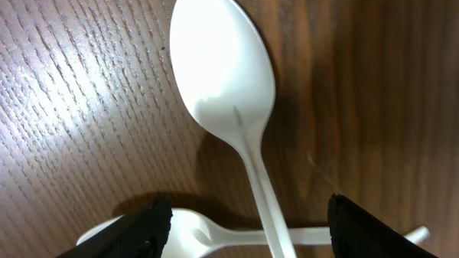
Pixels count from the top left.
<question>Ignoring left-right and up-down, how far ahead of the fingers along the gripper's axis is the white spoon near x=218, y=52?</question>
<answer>The white spoon near x=218, y=52 is 1.1 in ahead.</answer>
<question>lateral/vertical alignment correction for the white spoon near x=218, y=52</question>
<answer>Move 0.4 in left and 2.1 in up.</answer>
